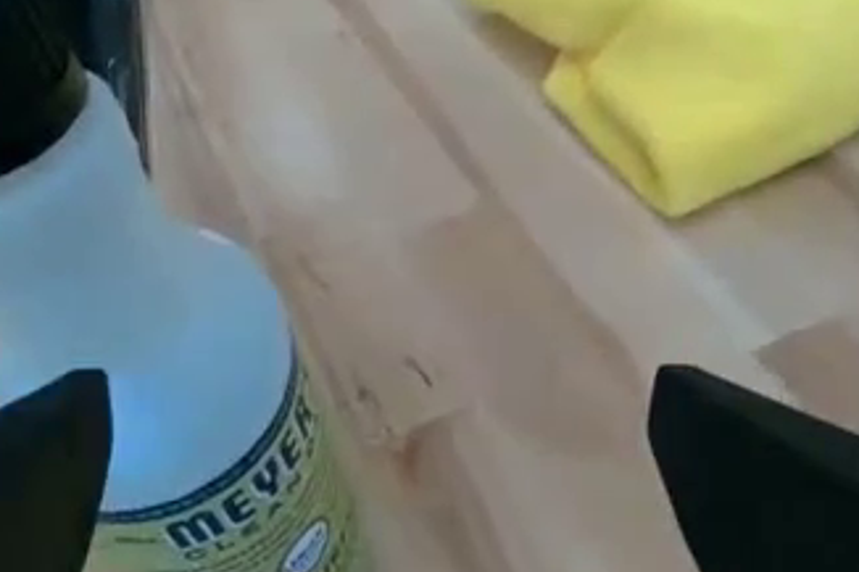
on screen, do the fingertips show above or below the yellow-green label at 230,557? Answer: In the photo, the fingertips are above the yellow-green label at 230,557.
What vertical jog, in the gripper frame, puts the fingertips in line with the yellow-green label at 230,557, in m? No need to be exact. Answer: It's 0.08 meters down in the gripper's frame.
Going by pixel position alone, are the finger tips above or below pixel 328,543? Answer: The finger tips appear above pixel 328,543 in the camera image.
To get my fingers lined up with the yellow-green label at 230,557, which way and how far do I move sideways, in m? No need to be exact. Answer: My estimate is 0.03 meters to the left.
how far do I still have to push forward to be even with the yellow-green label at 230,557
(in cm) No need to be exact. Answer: Close to 6 centimeters.
